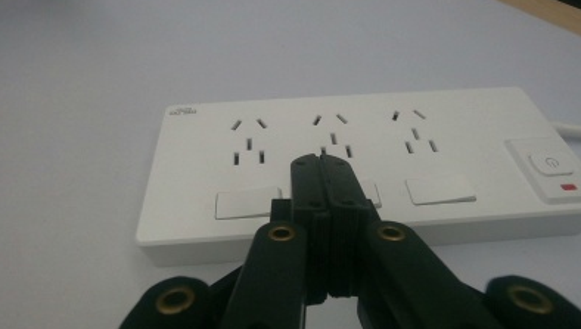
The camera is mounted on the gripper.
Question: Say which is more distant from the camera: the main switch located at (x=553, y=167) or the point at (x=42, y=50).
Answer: point at (x=42, y=50)

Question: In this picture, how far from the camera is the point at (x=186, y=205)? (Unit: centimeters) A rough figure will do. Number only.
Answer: 15

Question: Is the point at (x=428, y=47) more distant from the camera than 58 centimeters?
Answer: No

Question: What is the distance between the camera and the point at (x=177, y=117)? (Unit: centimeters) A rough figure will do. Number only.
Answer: 18

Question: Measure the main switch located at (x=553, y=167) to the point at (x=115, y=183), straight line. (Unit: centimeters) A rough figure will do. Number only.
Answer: 23

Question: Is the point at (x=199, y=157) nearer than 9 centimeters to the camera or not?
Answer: No

